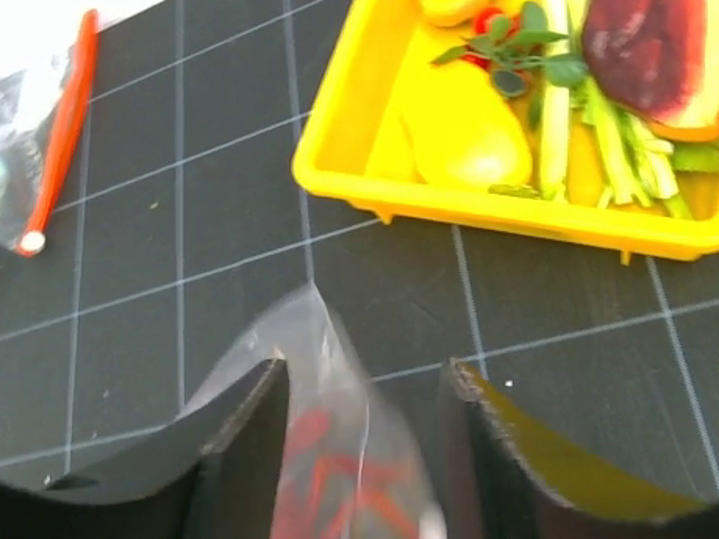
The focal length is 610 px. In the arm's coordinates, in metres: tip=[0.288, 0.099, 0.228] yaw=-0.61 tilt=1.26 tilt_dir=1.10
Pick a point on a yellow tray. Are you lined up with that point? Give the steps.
Yellow tray: at (350, 157)
Spot straight below the gripper: (523, 465)
Error right in the picture ≈ -0.091 m
Error up in the picture ≈ 0.196 m
Picture right, in the arm's axes = (cos(yaw), sin(yaw)) = (cos(-0.61), sin(-0.61)) = (0.820, -0.573)
Picture up, in the arm's axes = (-sin(yaw), cos(yaw)) = (0.573, 0.820)
Move = error right × picture right + error up × picture up = -0.091 × (0.820, -0.573) + 0.196 × (0.573, 0.820) = (0.038, 0.213) m
Target = tip + move = (0.288, 0.099) + (0.038, 0.213) = (0.326, 0.312) m
Distance to move = √(0.038² + 0.213²) = 0.216 m
Lined up (within 0.02 m)? 0.216 ≥ 0.02, so no
